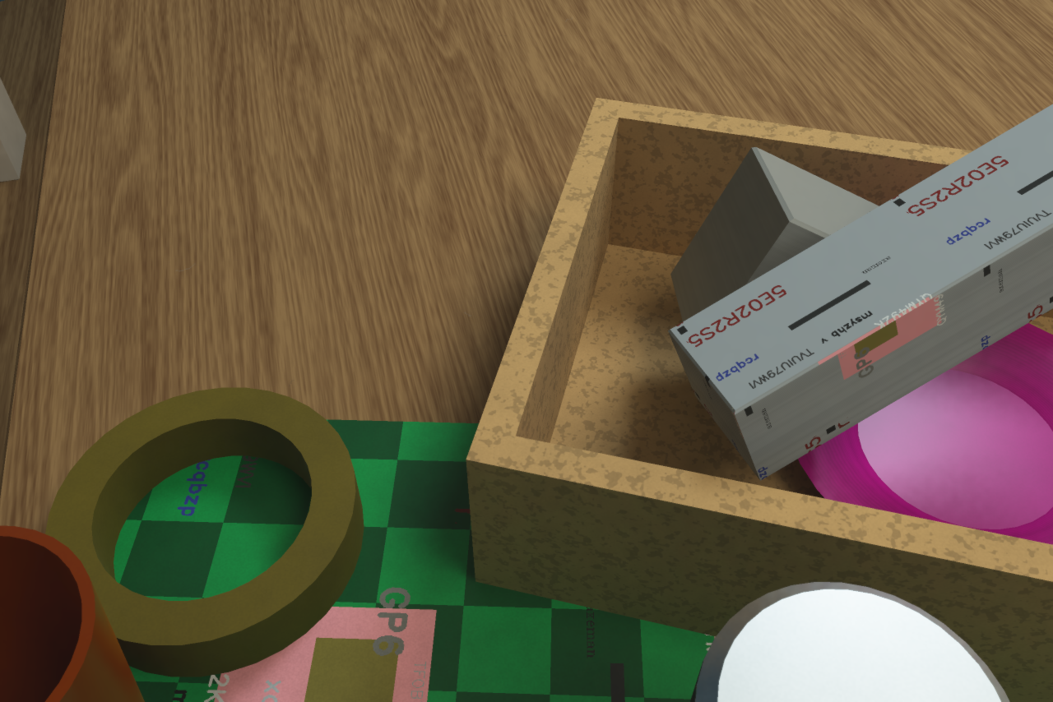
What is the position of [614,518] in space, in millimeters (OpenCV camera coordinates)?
(27, 51, 296)

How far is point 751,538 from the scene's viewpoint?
0.29m

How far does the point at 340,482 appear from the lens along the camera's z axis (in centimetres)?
34.8

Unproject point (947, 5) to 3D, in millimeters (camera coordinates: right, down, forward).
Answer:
(275, -226, 632)

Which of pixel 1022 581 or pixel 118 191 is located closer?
pixel 1022 581

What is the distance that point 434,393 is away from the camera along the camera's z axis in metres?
0.41

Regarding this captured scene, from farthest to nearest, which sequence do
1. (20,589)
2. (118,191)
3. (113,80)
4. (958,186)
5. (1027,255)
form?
1. (113,80)
2. (118,191)
3. (958,186)
4. (1027,255)
5. (20,589)

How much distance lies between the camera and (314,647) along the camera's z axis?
33.2cm

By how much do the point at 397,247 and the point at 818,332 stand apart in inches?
9.48

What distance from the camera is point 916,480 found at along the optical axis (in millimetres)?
370

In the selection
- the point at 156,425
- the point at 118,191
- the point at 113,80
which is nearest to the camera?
the point at 156,425

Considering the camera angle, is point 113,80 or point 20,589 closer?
point 20,589

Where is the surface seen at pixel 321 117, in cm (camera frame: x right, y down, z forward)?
(-11.6, -13.2, 54.6)

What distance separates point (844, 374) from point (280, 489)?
0.703 ft

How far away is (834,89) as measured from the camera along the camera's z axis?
56.6cm

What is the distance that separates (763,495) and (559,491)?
6.0 cm

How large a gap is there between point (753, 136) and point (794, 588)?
0.24m

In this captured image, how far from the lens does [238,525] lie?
14.33 inches

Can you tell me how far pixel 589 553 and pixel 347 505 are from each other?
8.9 cm

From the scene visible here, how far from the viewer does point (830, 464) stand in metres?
0.36

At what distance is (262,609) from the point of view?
31.5 cm

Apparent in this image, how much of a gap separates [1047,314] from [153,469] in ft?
1.27

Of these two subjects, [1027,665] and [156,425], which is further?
[156,425]
